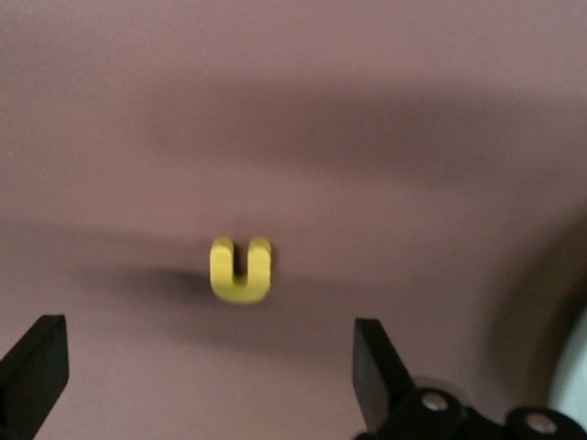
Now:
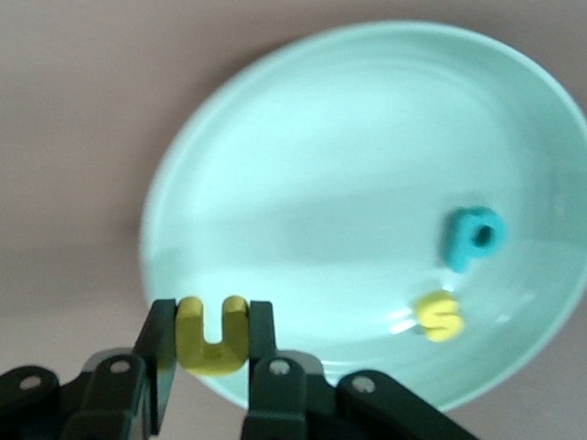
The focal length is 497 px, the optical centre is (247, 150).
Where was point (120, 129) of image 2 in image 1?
[567, 186]
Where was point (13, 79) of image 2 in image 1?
[481, 98]
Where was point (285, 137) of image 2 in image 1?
out of view
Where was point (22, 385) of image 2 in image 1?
on the gripper
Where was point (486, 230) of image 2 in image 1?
out of view
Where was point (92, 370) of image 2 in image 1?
on the gripper
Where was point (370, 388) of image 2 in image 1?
on the gripper
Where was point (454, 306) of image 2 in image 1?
out of view
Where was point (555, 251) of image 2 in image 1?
out of view
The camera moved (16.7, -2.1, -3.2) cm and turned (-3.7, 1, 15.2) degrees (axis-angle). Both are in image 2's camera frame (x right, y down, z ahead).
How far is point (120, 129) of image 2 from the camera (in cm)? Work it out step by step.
In image 1: (567, 186)
Lens distortion: small
Without the rotation = (567, 186) rotated by (3.7, -1, -15.2) degrees = (550, 71)
Parallax in x = 550 − 120 = 430 px
Pixels from centre = 550 − 247 = 303 px
Depth = (focal length × move right − pixels from centre × move ahead) ÷ parallax = (497 × 16.7 − 303 × (-3.2)) ÷ 430 = (8299.9 − (-969.6)) ÷ 430 = 9269.5 ÷ 430 = 21.6 cm
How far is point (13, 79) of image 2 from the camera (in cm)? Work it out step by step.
In image 1: (481, 98)
Lens distortion: small
Without the rotation = (481, 98) rotated by (3.7, -1, -15.2) degrees = (447, 7)
Parallax in x = 447 − 13 = 434 px
Pixels from centre = 447 − 247 = 200 px
Depth = (focal length × move right − pixels from centre × move ahead) ÷ parallax = (497 × 16.7 − 200 × (-3.2)) ÷ 434 = (8299.9 − (-640)) ÷ 434 = 8939.9 ÷ 434 = 20.6 cm
